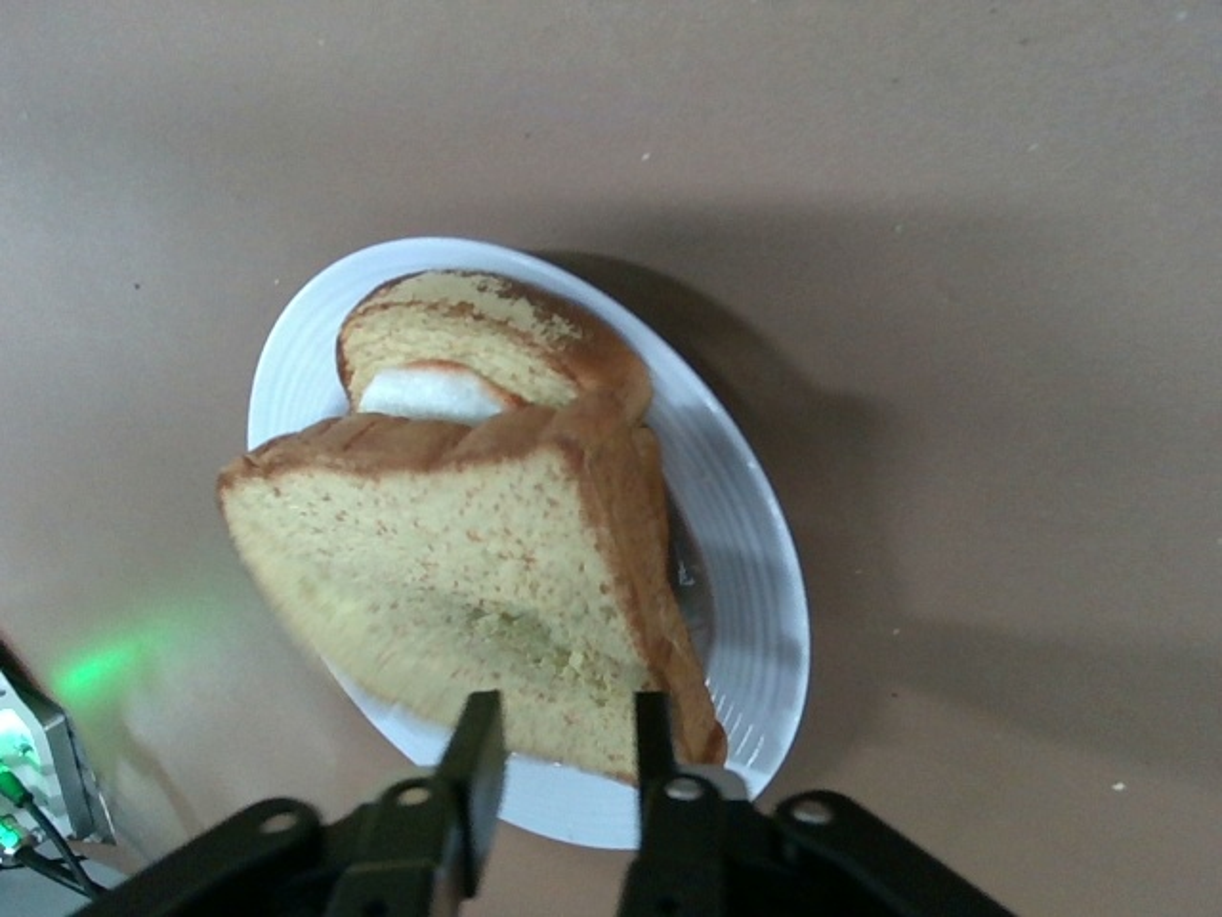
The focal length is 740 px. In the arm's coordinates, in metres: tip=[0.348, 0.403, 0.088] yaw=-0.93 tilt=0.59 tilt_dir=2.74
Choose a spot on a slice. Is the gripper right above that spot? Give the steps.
Slice: at (447, 558)
Going straight down, the gripper lands at: (615, 672)
Gap right in the image ~ -0.049 m
Gap up in the image ~ 0.020 m
Image right, in the arm's axes = (cos(yaw), sin(yaw)) = (cos(-0.93), sin(-0.93)) = (0.598, -0.802)
Image up, in the arm's axes = (-sin(yaw), cos(yaw)) = (0.802, 0.598)
Move = gap right * image right + gap up * image up = -0.049 * (0.598, -0.802) + 0.020 * (0.802, 0.598) = (-0.013, 0.051) m
New position = tip + move = (0.348, 0.403) + (-0.013, 0.051) = (0.335, 0.454) m
Length of the move = sqrt((-0.013)**2 + 0.051**2) = 0.053 m
Lined up (within 0.02 m)? 0.053 >= 0.02, so no
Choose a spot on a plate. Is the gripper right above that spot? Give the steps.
Plate: at (736, 558)
Going straight down, the gripper lands at: (615, 672)
Gap right in the image ~ 0.016 m
Gap up in the image ~ 0.018 m
Image right, in the arm's axes = (cos(yaw), sin(yaw)) = (cos(-0.93), sin(-0.93)) = (0.598, -0.802)
Image up, in the arm's axes = (-sin(yaw), cos(yaw)) = (0.802, 0.598)
Move = gap right * image right + gap up * image up = 0.016 * (0.598, -0.802) + 0.018 * (0.802, 0.598) = (0.024, -0.002) m
New position = tip + move = (0.348, 0.403) + (0.024, -0.002) = (0.372, 0.401) m
Length of the move = sqrt(0.024**2 + (-0.002)**2) = 0.024 m
Lined up (within 0.02 m)? 0.024 >= 0.02, so no
